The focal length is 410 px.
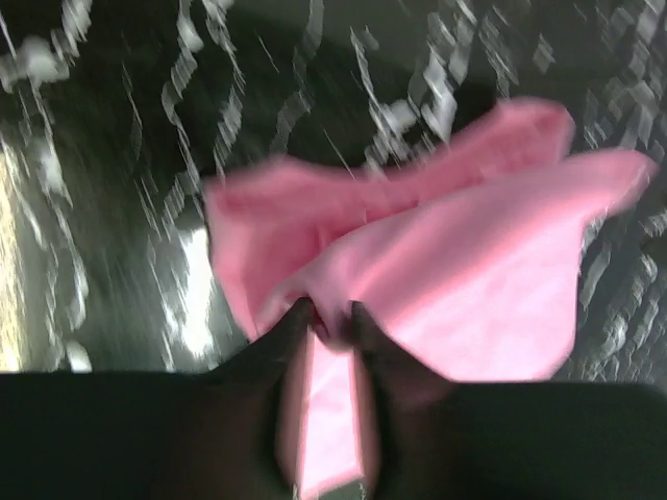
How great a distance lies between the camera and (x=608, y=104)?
11.46 inches

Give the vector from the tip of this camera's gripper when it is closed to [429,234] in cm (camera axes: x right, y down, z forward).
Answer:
(4.7, -2.8, 4.6)

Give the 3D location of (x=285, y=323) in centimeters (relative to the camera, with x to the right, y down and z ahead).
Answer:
(-1.4, 1.9, 11.3)

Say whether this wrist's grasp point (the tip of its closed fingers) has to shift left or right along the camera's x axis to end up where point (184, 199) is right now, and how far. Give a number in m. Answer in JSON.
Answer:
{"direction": "left", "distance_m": 0.068}

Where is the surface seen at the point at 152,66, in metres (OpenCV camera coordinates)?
(-0.075, -0.077, 0.165)

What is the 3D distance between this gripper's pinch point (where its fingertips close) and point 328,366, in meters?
0.10

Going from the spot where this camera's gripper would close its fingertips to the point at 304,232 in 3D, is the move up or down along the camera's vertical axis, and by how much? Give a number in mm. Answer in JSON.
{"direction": "up", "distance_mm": 30}

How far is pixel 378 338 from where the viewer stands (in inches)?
4.22

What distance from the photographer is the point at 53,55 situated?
150 millimetres

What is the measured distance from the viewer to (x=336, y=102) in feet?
0.67

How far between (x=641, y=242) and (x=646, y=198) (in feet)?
0.15

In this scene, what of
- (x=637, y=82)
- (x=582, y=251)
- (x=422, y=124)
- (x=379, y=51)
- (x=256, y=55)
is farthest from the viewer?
(x=582, y=251)

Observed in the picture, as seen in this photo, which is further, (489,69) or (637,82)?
(637,82)

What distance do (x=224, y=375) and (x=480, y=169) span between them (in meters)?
0.20

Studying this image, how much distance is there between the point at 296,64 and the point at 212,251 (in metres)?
0.10

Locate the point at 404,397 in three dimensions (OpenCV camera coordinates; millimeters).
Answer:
(11, 24, 66)

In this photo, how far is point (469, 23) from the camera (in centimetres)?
22.0

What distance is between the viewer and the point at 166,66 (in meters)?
0.17

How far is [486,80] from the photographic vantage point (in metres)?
0.24

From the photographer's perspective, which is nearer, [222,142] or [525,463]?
[525,463]

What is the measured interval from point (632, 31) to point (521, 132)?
11.8 centimetres

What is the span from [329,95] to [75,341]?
171 millimetres

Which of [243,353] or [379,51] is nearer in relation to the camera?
[243,353]

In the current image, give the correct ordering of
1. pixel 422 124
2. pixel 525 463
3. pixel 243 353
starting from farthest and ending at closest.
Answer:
pixel 422 124, pixel 243 353, pixel 525 463

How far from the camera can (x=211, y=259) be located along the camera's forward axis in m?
0.20

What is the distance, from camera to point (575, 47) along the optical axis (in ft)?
0.85

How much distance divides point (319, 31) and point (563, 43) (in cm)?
16.6
